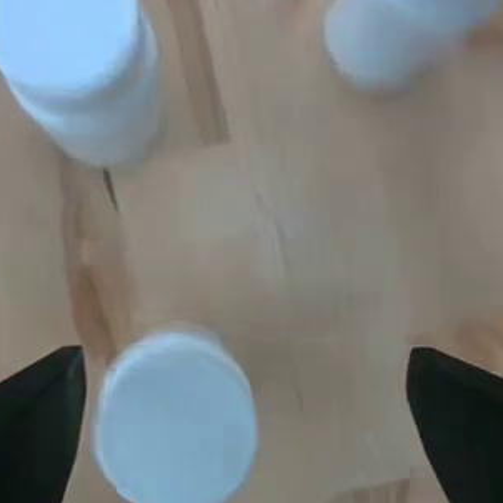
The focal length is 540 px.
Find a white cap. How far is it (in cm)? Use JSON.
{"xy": [175, 437], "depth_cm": 11.7}
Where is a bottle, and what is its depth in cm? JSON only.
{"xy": [65, 29], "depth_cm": 11.7}
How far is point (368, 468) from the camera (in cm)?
19.0
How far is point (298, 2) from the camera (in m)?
0.188
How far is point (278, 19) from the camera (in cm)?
18.8
